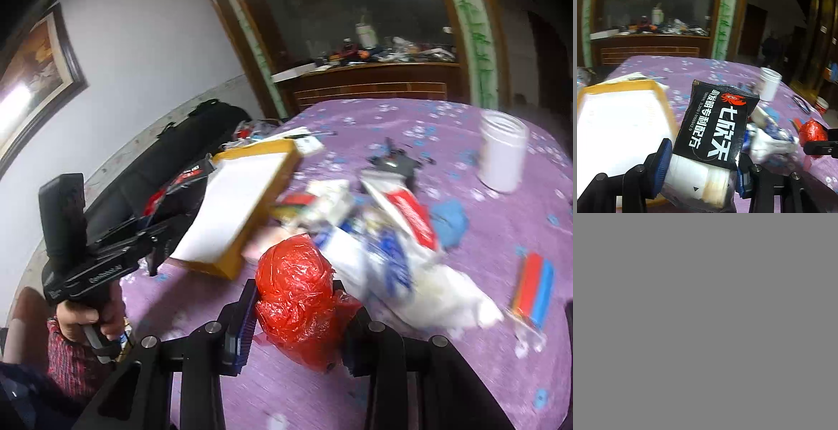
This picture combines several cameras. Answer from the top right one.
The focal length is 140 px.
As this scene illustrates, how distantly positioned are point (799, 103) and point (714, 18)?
1.056m

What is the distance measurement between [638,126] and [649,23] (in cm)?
118.9

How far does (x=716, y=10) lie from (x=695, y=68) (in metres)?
0.850

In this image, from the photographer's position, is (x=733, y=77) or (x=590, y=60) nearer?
(x=733, y=77)

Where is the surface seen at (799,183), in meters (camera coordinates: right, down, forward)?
(0.055, 0.045, 0.058)

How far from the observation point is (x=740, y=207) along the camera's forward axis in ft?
0.570

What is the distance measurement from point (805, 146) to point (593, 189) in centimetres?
22.1

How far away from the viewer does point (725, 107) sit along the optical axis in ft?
0.364

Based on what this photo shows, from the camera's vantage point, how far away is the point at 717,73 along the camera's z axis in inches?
24.67

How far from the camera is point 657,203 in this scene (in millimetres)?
148

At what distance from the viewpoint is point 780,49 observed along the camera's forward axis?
2874 mm

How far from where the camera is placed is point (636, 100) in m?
0.334

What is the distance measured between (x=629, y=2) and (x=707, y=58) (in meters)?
1.041

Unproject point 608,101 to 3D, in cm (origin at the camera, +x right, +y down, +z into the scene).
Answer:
(-26.4, -1.3, 30.2)

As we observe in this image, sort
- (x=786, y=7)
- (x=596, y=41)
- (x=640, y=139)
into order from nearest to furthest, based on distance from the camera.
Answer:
(x=640, y=139), (x=596, y=41), (x=786, y=7)

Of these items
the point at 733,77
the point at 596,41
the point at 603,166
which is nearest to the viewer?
the point at 603,166

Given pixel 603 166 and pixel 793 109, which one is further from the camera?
pixel 793 109

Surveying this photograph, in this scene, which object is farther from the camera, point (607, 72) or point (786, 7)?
point (786, 7)

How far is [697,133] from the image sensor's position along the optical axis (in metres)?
0.097

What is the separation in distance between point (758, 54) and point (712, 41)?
3790 millimetres

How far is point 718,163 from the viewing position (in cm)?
8.4

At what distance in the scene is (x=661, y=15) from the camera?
110.2 centimetres

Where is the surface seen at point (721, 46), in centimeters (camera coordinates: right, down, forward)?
(16.7, -66.4, 143.1)
